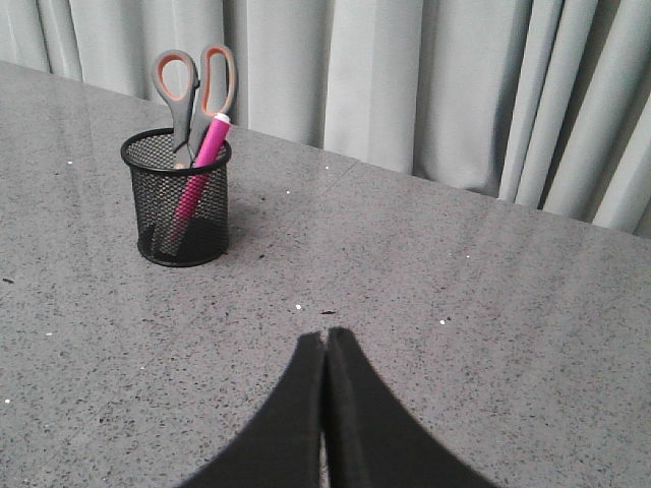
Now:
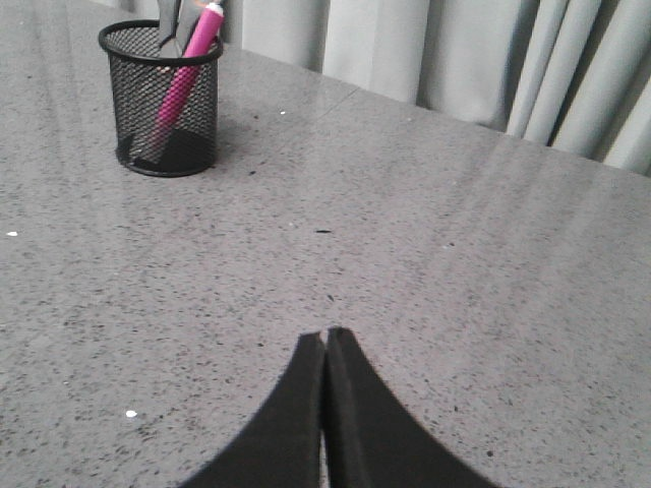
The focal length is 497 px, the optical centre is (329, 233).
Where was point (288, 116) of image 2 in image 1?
[293, 195]
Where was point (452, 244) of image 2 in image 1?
[449, 319]
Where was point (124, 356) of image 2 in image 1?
[154, 450]
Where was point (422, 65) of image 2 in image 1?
[416, 137]
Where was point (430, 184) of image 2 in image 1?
[427, 257]
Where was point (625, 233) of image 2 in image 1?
[613, 297]
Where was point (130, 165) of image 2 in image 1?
[151, 257]
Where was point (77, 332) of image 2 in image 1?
[112, 429]
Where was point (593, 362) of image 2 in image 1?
[584, 434]
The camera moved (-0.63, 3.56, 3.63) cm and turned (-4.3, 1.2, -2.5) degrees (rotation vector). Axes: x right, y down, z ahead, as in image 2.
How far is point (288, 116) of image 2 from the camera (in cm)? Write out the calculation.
Same point in image 1: (293, 195)
Lens distortion: small
With the camera's turn undone = (293, 195) rotated by (4.3, -1.2, 2.5) degrees = (285, 155)
Parallax in y = 155 - 116 = 39 px
Pixels from centre = 155 - 233 = -78 px
Depth = (focal length × move down - pixels from centre × move ahead) / parallax = (497 × 3.56 - (-78) × 3.63) / 39 = (1769.32 - (-283.14)) / 39 = 2052.46 / 39 = 52.6 cm
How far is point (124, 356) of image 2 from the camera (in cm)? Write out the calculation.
Same point in image 1: (154, 450)
Lens distortion: small
With the camera's turn undone = (154, 450) rotated by (4.3, -1.2, 2.5) degrees = (139, 401)
Parallax in y = 401 - 356 = 45 px
Pixels from centre = 401 - 233 = 168 px
Depth = (focal length × move down - pixels from centre × move ahead) / parallax = (497 × 3.56 - 168 × 3.63) / 45 = (1769.32 - 609.84) / 45 = 1159.48 / 45 = 25.8 cm
